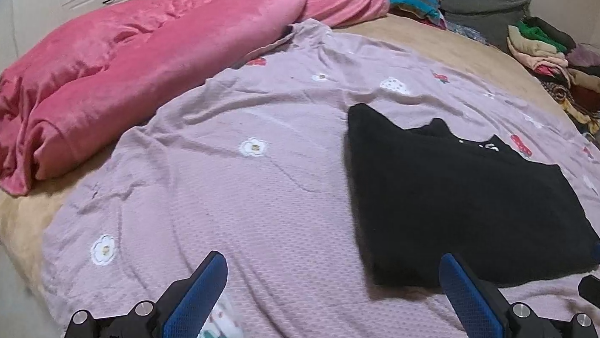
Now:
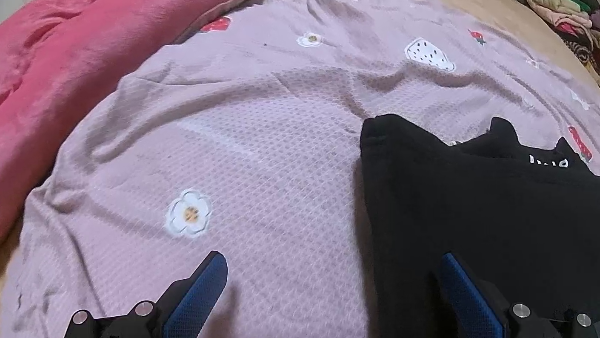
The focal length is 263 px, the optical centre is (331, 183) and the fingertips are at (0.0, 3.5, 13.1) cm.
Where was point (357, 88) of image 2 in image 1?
[347, 99]
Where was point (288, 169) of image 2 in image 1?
[309, 133]
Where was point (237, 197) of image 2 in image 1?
[282, 142]
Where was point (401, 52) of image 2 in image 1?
[377, 85]
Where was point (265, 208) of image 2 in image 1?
[297, 147]
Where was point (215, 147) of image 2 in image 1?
[267, 122]
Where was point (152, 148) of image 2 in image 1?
[228, 119]
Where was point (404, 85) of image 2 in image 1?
[376, 101]
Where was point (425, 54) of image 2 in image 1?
[394, 87]
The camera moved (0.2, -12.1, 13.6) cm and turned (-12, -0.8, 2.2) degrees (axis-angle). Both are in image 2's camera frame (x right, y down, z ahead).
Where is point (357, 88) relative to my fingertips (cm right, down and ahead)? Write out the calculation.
Same point in image 1: (347, 99)
Lens distortion: small
Corrected for the turn = (347, 99) rotated by (12, 0.8, -2.2) degrees = (348, 32)
Disparity in y = 32 − 88 = -56 px
Pixels from centre = 32 − 183 = -151 px
Depth = (focal length × move down − pixels from centre × move ahead) ÷ disparity = (263 × (-12.1) − (-151) × 13.6) ÷ (-56) = (-3182.3 − (-2053.6)) ÷ (-56) = -1128.7 ÷ (-56) = 20.2 cm
Right of the camera ≈ 2.1 cm
Down from the camera ≈ -7.6 cm
Offset = (right, down, depth) − fingertips = (2.1, -7.6, 20.2) − (0.0, 3.5, 13.1) = (2.1, -11.1, 7.1) cm
Would the fingertips close on that exact spot? no
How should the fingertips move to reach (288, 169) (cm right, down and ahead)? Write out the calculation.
Same point in image 1: (309, 133)
Lens distortion: small
Corrected for the turn = (309, 133) rotated by (12, 0.8, -2.2) degrees = (308, 74)
Disparity in y = 74 − 169 = -95 px
Pixels from centre = 74 − 183 = -109 px
Depth = (focal length × move down − pixels from centre × move ahead) ÷ disparity = (263 × (-12.1) − (-109) × 13.6) ÷ (-95) = (-3182.3 − (-1482.4)) ÷ (-95) = -1699.9 ÷ (-95) = 17.9 cm
Right of the camera = (x − centre x) × depth ÷ focal length = (288 − 331) × 17.9 ÷ 263 = -2.9 cm
Down from the camera = (y − centre y) × depth ÷ focal length = (169 − 183) × 17.9 ÷ 263 = -1.0 cm
Offset = (right, down, depth) − fingertips = (-2.9, -1.0, 17.9) − (0.0, 3.5, 13.1) = (-2.9, -4.5, 4.8) cm
Would the fingertips close on that exact spot? no
